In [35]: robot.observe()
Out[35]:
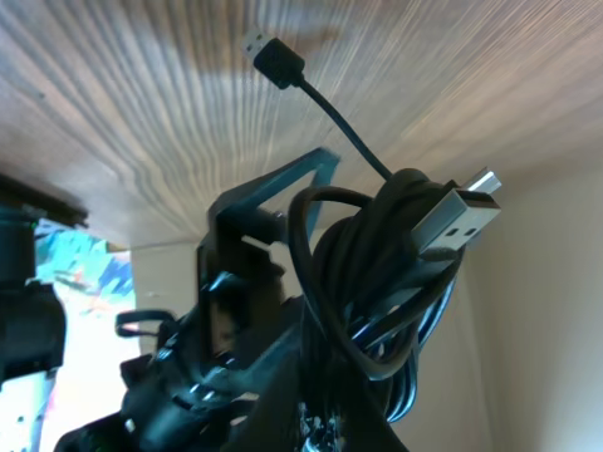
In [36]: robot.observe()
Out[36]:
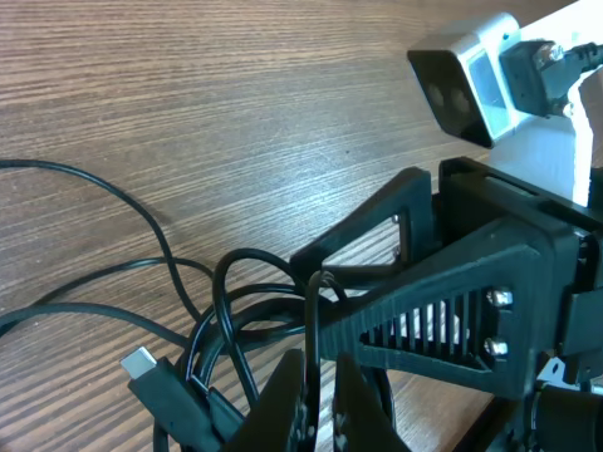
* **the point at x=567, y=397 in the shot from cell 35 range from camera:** 70.6 centimeters
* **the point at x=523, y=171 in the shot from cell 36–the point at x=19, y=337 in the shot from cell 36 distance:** 23.4 centimeters
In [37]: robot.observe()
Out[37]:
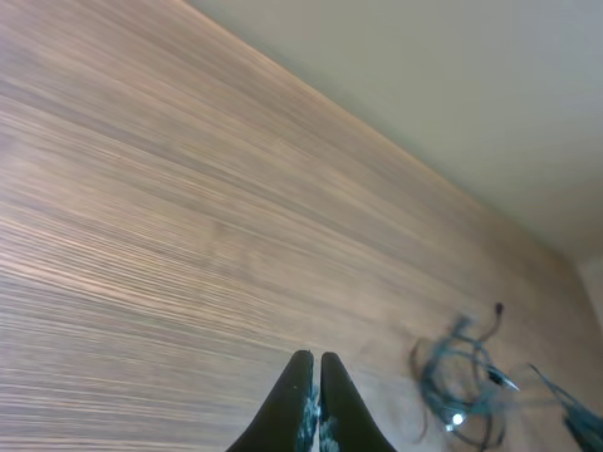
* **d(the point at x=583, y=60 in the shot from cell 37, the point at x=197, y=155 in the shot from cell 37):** 53.0 centimeters
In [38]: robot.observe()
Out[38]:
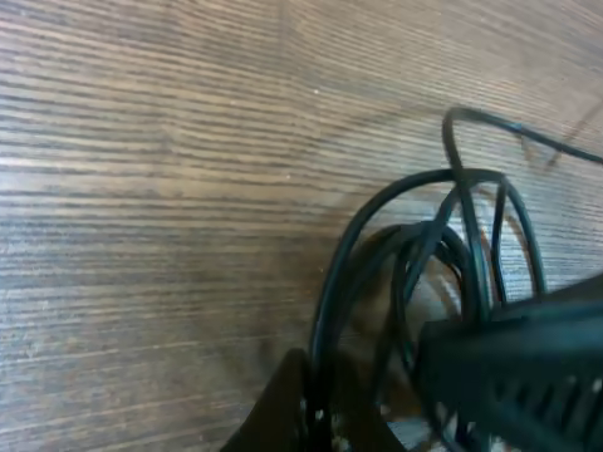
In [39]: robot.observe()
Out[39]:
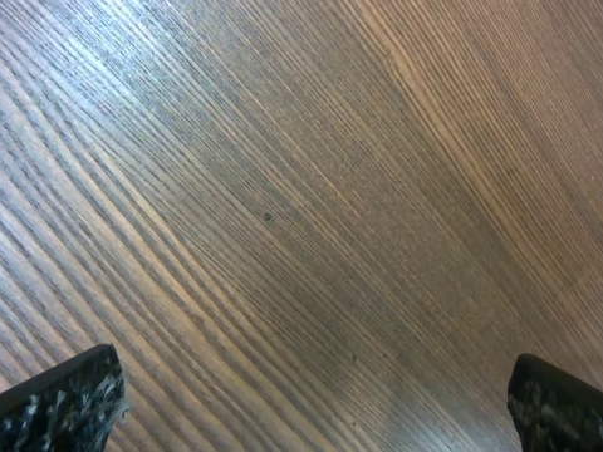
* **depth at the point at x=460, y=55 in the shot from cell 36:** 13.2 centimeters
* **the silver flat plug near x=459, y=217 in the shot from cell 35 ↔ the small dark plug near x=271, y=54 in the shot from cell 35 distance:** 15.1 centimeters
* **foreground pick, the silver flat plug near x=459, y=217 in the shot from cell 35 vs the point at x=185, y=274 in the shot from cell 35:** the silver flat plug near x=459, y=217 in the shot from cell 35
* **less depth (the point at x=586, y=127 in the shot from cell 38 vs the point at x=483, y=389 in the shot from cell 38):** the point at x=483, y=389 in the shot from cell 38
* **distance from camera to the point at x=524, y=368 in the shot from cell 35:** 81.3 centimeters
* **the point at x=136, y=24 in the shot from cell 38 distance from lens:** 11.6 centimeters
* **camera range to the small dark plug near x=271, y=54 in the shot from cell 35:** 20.5 centimeters
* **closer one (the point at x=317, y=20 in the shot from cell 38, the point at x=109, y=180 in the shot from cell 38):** the point at x=109, y=180 in the shot from cell 38
